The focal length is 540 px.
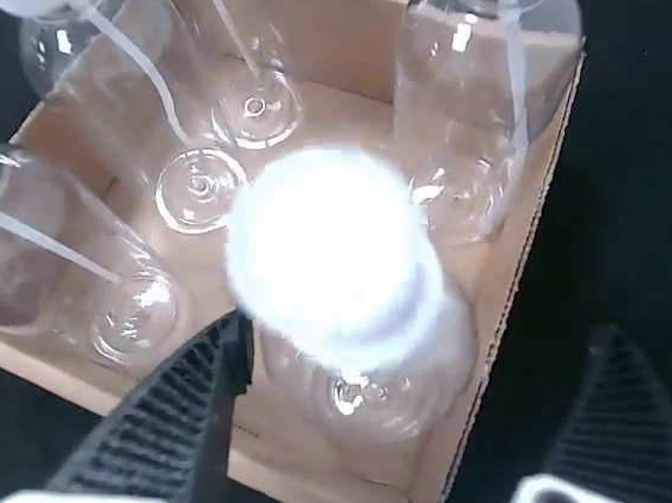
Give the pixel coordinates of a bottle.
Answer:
(352, 393)

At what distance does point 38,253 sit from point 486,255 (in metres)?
0.14

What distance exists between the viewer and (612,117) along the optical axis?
0.22 metres

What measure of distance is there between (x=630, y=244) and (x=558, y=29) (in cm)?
10.4

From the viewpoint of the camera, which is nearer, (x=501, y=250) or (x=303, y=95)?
(x=501, y=250)

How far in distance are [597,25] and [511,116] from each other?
13.3 centimetres

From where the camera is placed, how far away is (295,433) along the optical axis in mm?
181

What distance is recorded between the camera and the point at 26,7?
0.11 meters

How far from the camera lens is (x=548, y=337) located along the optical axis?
187mm

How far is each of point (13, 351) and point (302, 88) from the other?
0.496 ft

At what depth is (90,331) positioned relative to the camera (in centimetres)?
19.1

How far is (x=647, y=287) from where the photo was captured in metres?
0.19

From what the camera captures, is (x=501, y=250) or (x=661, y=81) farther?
(x=661, y=81)

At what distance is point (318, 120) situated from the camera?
0.751 feet

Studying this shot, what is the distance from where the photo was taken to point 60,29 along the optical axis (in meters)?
0.13

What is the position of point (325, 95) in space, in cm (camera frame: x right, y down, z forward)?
(-0.5, -6.7, 23.2)

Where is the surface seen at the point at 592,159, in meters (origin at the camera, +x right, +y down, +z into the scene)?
(0.099, -0.036, 0.214)

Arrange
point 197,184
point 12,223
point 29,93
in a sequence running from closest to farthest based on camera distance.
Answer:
point 12,223, point 197,184, point 29,93
